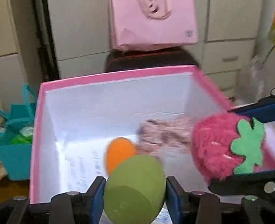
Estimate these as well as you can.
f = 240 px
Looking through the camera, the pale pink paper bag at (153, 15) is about 84.2 centimeters away.
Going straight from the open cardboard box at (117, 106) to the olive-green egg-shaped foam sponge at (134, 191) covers 21.0 centimeters.
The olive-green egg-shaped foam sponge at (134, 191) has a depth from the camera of 12.3 centimeters.
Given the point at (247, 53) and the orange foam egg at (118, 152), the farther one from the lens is the point at (247, 53).
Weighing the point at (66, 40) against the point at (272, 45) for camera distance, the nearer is the point at (66, 40).
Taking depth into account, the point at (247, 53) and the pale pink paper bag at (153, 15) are 67.7 centimeters apart.
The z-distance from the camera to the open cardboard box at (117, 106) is 32.6 centimeters.
